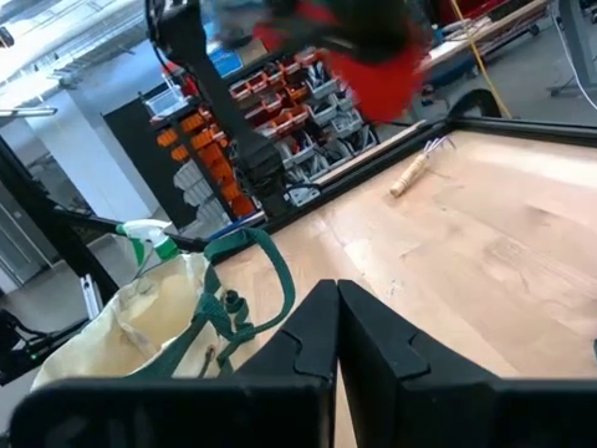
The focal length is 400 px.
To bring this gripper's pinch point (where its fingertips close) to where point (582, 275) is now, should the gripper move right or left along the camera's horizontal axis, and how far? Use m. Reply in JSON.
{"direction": "right", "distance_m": 0.211}

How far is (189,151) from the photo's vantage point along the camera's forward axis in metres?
3.008

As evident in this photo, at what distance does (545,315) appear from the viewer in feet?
0.963

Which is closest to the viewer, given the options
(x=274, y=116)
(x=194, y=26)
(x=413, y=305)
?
(x=413, y=305)

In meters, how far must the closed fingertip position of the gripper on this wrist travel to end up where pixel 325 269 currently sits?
0.430

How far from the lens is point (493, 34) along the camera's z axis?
2.381m

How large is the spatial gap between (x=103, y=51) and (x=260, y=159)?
4962mm

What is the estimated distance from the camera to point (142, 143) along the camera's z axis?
4470 millimetres

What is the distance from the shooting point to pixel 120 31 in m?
4.603

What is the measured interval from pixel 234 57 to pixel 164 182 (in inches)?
98.48

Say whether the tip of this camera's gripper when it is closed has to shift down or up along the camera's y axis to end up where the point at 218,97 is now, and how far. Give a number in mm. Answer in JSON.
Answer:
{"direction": "up", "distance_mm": 238}

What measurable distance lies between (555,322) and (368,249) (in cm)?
26.0

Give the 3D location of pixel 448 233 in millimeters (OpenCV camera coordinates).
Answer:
(172, 11, 459)

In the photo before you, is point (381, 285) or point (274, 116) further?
point (274, 116)

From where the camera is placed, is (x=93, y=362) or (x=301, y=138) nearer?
(x=93, y=362)

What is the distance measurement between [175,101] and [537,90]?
10.087 feet

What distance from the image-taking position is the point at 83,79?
478.2cm

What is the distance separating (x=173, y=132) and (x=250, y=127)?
249.5cm

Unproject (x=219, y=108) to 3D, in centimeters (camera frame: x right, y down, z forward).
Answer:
(-13.7, -20.0, 69.4)

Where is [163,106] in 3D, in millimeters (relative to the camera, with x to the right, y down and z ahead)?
(-1108, -964, 3261)

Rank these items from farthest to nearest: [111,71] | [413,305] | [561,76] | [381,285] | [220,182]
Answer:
[111,71] > [561,76] > [220,182] > [381,285] > [413,305]

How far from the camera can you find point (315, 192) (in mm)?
790

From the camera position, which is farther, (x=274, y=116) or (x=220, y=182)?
(x=220, y=182)

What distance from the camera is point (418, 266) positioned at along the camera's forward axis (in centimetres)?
43.0

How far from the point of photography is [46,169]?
16.411 feet

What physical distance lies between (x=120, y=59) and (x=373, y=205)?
5088 mm

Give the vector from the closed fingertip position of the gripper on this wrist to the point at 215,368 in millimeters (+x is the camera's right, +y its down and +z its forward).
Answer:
(-63, 75, 147)
